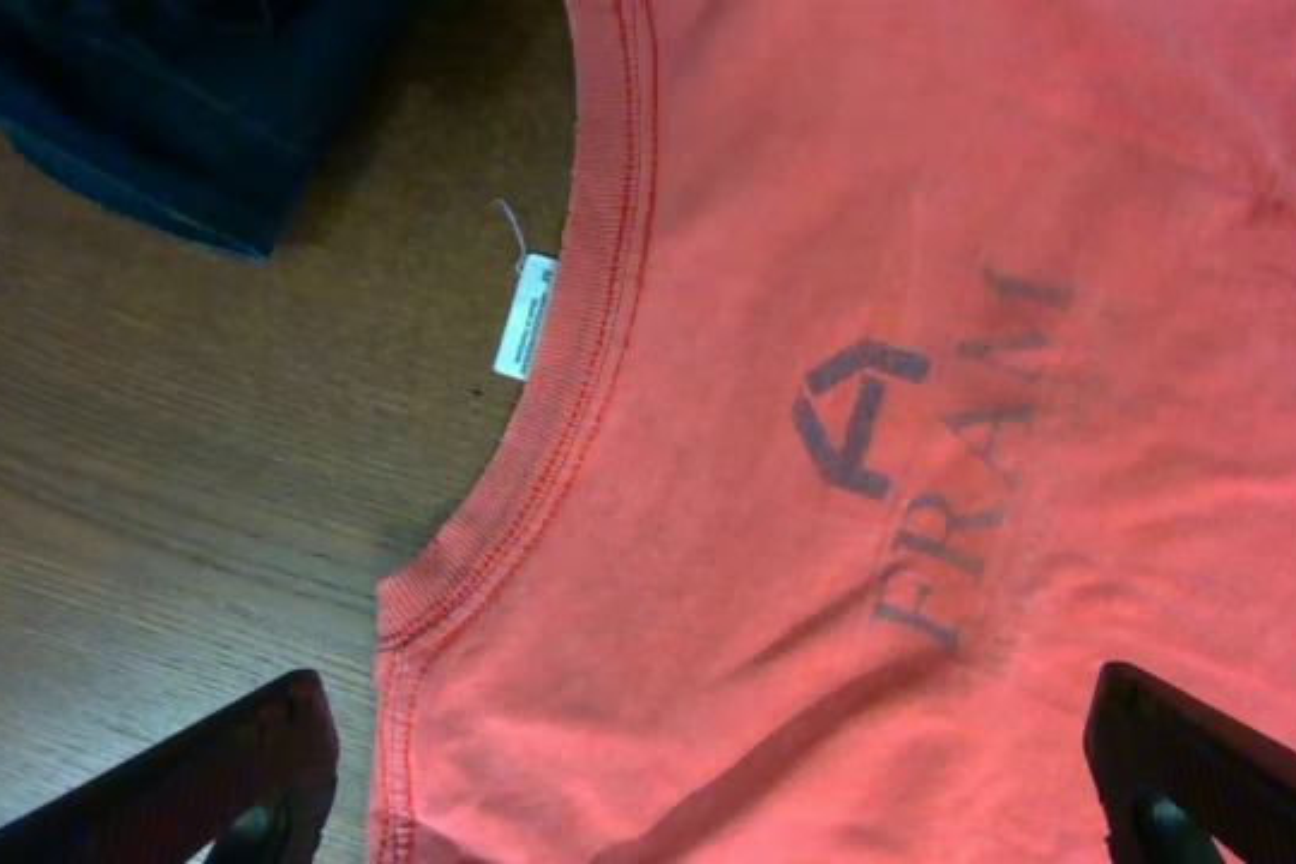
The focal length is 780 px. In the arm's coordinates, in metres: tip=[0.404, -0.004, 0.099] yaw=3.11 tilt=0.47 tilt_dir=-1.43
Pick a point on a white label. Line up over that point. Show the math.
White label: pixel (524, 318)
Spot straight below the gripper: (748, 570)
Gap right in the image ≈ -0.059 m
Gap up in the image ≈ 0.065 m
Image right, in the arm's axes = (cos(yaw), sin(yaw)) = (cos(3.11), sin(3.11)) = (-1.000, 0.032)
Image up, in the arm's axes = (-sin(yaw), cos(yaw)) = (-0.032, -1.000)
Move = gap right × image right + gap up × image up = -0.059 × (-1.000, 0.032) + 0.065 × (-0.032, -1.000) = (0.057, -0.067) m
Goal = tip + move = (0.404, -0.004) + (0.057, -0.067) = (0.461, -0.071) m
Distance to move = √(0.057² + (-0.067)²) = 0.088 m
Lined up already (within 0.02 m)? 0.088 ≥ 0.02, so no
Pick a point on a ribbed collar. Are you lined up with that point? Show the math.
Ribbed collar: pixel (577, 313)
Spot straight below the gripper: (748, 570)
Gap right in the image ≈ -0.044 m
Gap up in the image ≈ 0.066 m
Image right, in the arm's axes = (cos(yaw), sin(yaw)) = (cos(3.11), sin(3.11)) = (-1.000, 0.032)
Image up, in the arm's axes = (-sin(yaw), cos(yaw)) = (-0.032, -1.000)
Move = gap right × image right + gap up × image up = -0.044 × (-1.000, 0.032) + 0.066 × (-0.032, -1.000) = (0.042, -0.067) m
Goal = tip + move = (0.404, -0.004) + (0.042, -0.067) = (0.446, -0.071) m
Distance to move = √(0.042² + (-0.067)²) = 0.079 m
Lined up (within 0.02 m)? 0.079 ≥ 0.02, so no
